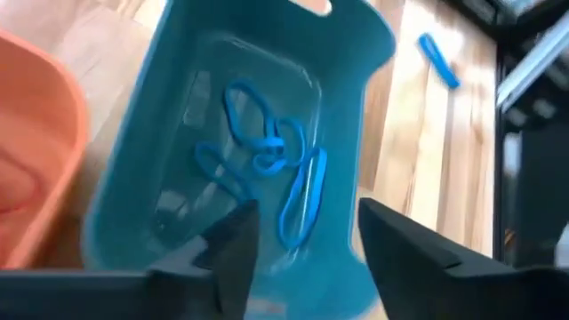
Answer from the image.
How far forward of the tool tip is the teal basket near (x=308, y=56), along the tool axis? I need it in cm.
16.8 cm
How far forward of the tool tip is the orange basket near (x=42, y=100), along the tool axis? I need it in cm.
4.6 cm
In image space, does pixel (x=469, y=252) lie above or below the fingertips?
below
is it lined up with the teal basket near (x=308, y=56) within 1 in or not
no
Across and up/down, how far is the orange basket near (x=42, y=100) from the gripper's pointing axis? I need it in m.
0.131 m to the left / 0.036 m up
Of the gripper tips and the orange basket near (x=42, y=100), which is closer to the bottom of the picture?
the gripper tips
